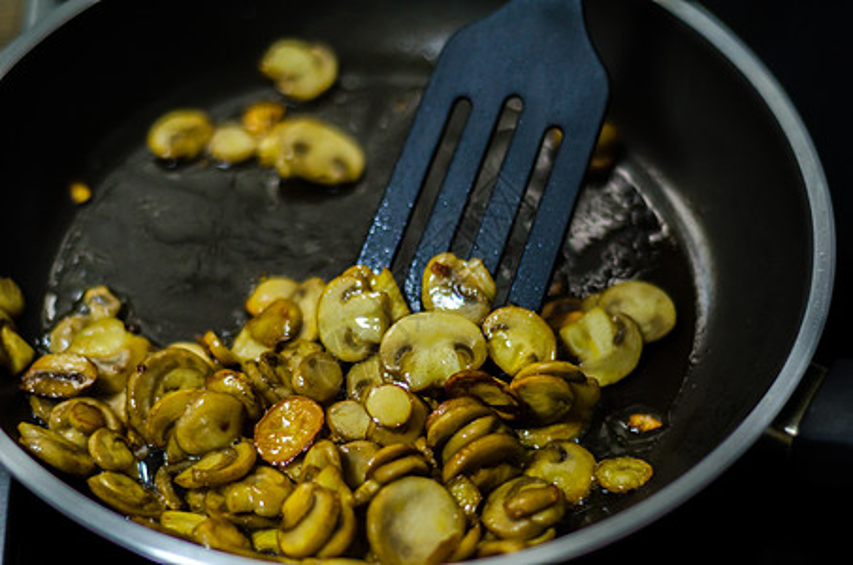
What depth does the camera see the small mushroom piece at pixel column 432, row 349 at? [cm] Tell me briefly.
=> Approximately 47 centimetres.
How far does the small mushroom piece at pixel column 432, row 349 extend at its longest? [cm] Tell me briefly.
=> Maybe 4 centimetres.
